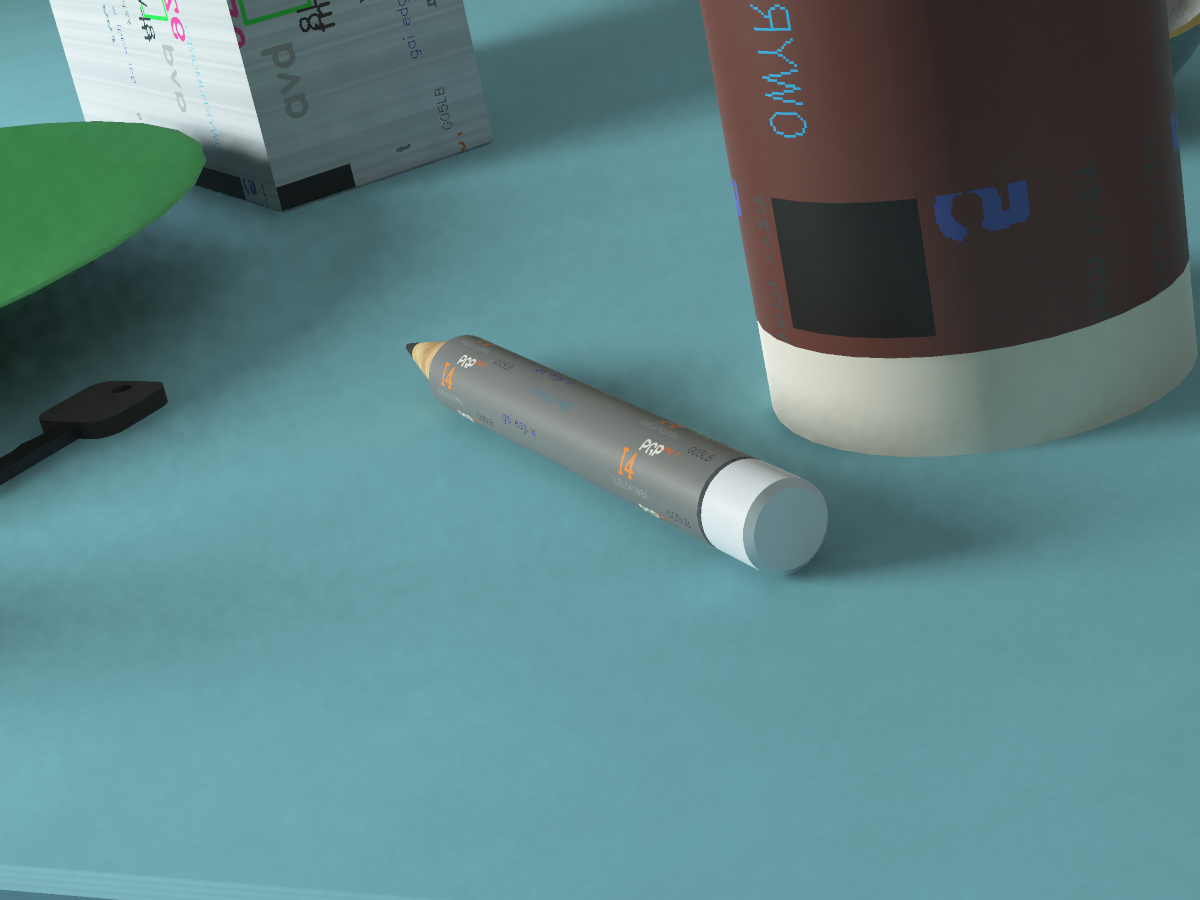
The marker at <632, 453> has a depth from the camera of 27.4 cm.
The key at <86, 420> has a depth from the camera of 36.0 cm.
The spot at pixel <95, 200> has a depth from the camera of 48.2 cm.
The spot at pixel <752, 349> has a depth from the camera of 33.6 cm.
